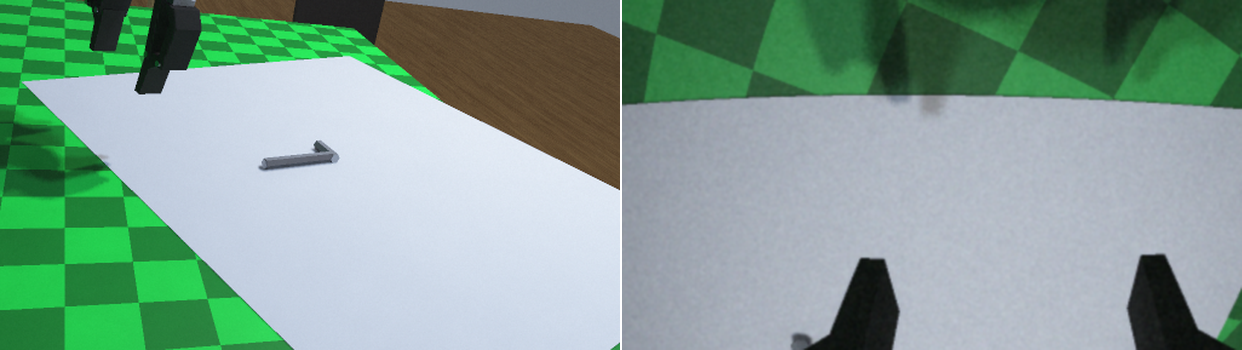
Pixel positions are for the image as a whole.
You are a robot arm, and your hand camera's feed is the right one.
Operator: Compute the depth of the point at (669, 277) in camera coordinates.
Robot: 19.3 centimetres.
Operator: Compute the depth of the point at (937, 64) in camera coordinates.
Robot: 15.3 centimetres.
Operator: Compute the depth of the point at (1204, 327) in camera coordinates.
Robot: 22.7 centimetres.
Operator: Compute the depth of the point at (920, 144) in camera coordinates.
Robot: 16.6 centimetres.
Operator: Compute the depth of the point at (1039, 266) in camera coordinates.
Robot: 19.5 centimetres.
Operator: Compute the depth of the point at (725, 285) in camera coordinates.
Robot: 19.6 centimetres.
